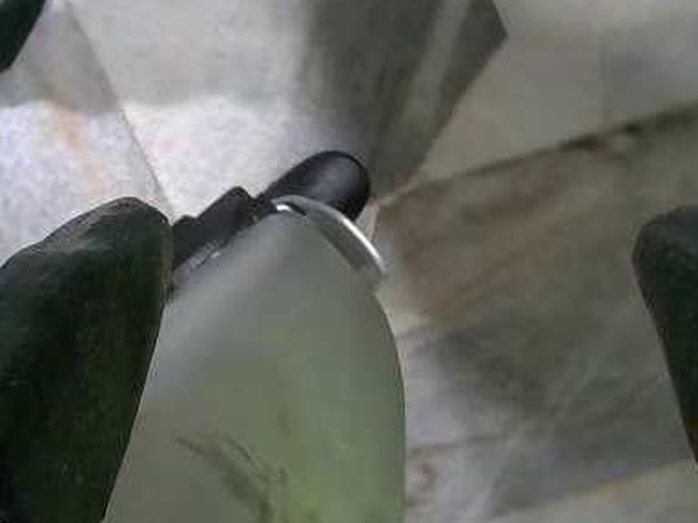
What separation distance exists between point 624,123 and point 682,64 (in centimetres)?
6.8

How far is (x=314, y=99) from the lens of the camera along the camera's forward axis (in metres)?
0.604

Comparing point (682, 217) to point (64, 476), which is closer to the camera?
point (64, 476)

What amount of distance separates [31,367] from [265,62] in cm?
56.2

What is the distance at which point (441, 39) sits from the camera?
59.9cm

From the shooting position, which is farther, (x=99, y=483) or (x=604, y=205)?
(x=604, y=205)

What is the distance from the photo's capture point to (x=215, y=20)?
1.926ft

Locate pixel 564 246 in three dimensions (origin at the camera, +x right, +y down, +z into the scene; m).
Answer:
(0.185, -0.013, 0.642)

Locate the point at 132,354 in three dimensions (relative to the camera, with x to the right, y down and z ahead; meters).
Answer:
(-0.025, 0.011, 0.087)

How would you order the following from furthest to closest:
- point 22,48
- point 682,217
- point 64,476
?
1. point 22,48
2. point 682,217
3. point 64,476

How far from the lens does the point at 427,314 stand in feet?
2.129

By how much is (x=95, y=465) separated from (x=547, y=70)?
0.593 metres

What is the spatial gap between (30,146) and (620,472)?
0.592 metres

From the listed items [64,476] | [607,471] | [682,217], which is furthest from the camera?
[607,471]

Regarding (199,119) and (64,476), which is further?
(199,119)

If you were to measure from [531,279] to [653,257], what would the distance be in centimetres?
56.4

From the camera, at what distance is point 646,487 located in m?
0.700

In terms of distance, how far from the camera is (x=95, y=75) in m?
0.593

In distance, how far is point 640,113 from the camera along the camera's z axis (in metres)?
0.620

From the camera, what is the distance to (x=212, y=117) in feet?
1.981

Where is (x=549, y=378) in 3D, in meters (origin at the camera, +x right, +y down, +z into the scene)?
(0.177, 0.102, 0.668)

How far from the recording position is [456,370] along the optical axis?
66.2cm

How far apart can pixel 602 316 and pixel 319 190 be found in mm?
277
